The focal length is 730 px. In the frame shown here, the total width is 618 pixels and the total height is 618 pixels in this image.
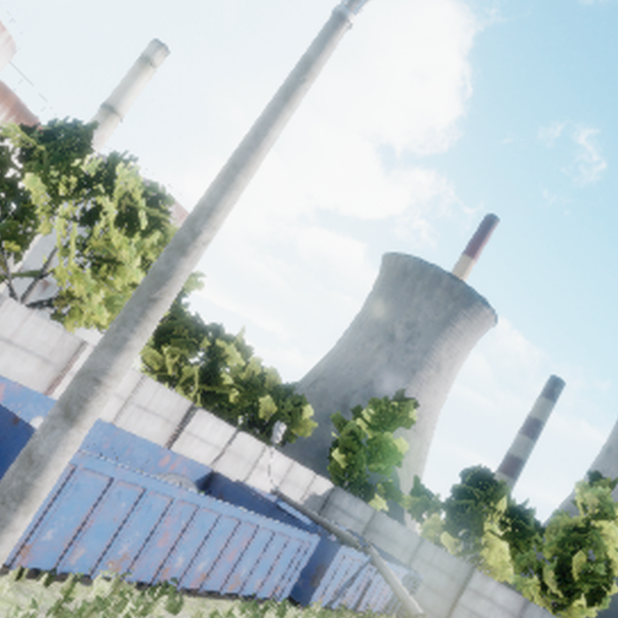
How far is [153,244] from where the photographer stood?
25.5 meters

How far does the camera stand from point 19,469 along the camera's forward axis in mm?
7505

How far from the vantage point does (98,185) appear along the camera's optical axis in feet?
75.5

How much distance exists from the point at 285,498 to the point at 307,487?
8.48 meters

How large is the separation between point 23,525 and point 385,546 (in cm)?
3111

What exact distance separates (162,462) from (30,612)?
10778 millimetres

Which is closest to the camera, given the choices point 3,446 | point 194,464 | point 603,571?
point 3,446

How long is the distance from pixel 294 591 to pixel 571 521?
700 inches

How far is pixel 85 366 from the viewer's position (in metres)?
7.76

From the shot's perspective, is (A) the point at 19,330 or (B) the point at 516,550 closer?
(A) the point at 19,330

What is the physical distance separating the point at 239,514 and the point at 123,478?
4.49 metres

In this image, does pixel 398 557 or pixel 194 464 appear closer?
pixel 194 464

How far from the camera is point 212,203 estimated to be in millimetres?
8099

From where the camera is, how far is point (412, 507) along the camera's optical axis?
40.7 meters

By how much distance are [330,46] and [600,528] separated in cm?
3265

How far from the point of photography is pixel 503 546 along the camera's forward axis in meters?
38.2

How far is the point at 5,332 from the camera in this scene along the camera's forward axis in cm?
1872

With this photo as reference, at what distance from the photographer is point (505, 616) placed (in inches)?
1290

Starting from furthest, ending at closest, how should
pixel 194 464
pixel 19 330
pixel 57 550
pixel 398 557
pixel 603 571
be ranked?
pixel 398 557 > pixel 603 571 > pixel 194 464 > pixel 19 330 > pixel 57 550

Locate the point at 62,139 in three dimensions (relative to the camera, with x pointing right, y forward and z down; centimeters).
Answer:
(-748, 2382, -517)

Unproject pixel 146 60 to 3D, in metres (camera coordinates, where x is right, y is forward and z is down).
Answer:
(-11.87, 57.61, -18.62)

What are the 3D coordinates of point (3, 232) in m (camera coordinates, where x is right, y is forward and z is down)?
(-8.87, 22.75, -2.16)
